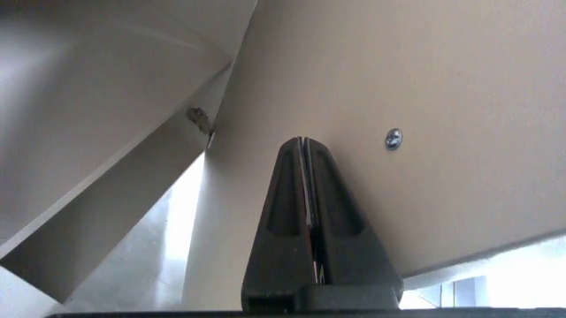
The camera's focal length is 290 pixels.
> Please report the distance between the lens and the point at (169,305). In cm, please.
approx. 64.7 cm
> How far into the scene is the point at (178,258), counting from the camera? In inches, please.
approx. 27.5 in
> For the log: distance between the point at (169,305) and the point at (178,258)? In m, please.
approx. 0.103 m
